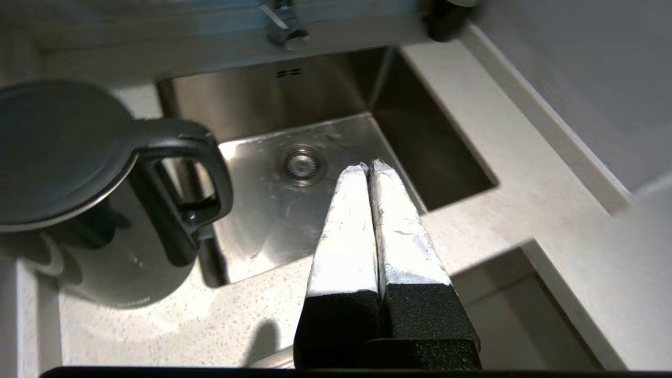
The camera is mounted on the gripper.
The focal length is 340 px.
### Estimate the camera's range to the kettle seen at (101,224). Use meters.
0.247 m

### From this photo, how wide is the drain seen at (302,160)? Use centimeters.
9.9 cm

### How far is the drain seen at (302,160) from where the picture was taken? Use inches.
32.0 in

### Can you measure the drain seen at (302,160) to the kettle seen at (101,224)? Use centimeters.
58.1 cm

